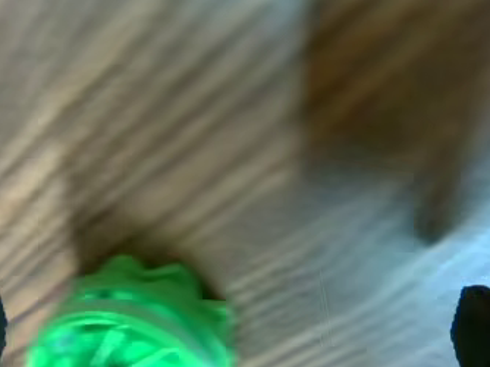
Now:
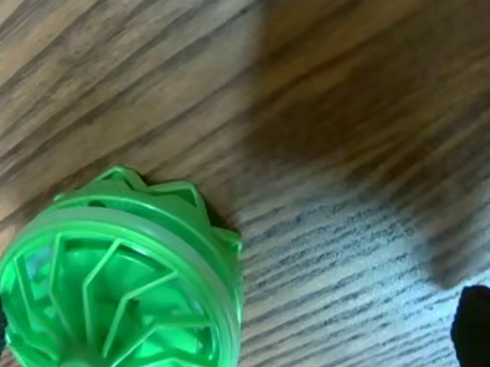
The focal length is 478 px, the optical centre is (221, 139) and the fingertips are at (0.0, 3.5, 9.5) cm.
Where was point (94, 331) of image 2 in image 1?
out of view
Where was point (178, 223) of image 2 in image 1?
[168, 305]
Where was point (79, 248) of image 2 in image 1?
[94, 331]
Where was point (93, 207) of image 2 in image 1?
[103, 297]
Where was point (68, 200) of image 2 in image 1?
[85, 290]
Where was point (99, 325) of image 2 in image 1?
out of view
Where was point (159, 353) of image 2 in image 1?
out of view
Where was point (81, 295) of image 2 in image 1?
out of view
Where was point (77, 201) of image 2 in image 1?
[91, 291]
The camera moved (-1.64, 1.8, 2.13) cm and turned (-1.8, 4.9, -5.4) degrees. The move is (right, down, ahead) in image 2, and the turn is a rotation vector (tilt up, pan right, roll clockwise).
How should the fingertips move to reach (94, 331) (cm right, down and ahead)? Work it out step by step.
In image 1: out of view, so can't triangulate
Depth: about 8.6 cm
Right of the camera = (x - centre x) * depth / focal length = (94 - 221) * 8.6 / 478 = -2.3 cm
Down from the camera = (y - centre y) * depth / focal length = (331 - 139) * 8.6 / 478 = 3.5 cm
Offset = (right, down, depth) - fingertips = (-2.3, 3.5, 8.6) - (0.0, 3.5, 9.5) = (-2.3, 0.0, -0.9) cm
Is that point where the fingertips would close? maybe
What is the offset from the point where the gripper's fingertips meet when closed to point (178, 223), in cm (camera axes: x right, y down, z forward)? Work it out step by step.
In image 1: (168, 305)
Lens distortion: small
Without the rotation = (168, 305) rotated by (1.8, -4.9, 5.4) degrees = (112, 283)
Disparity in x = 112 - 178 = -66 px
Pixels from centre = 112 - 221 = -109 px
Depth = (focal length * move right - pixels from centre * move ahead) / disparity = (478 * (-1.64) - (-109) * 2.13) / (-66) = (-783.92 - (-232.17)) / (-66) = -551.75 / (-66) = 8.4 cm
Right of the camera = (x - centre x) * depth / focal length = (178 - 221) * 8.4 / 478 = -0.8 cm
Down from the camera = (y - centre y) * depth / focal length = (223 - 139) * 8.4 / 478 = 1.5 cm
Offset = (right, down, depth) - fingertips = (-0.8, 1.5, 8.4) - (0.0, 3.5, 9.5) = (-0.8, -2.0, -1.1) cm
Is that point where the fingertips would close? no
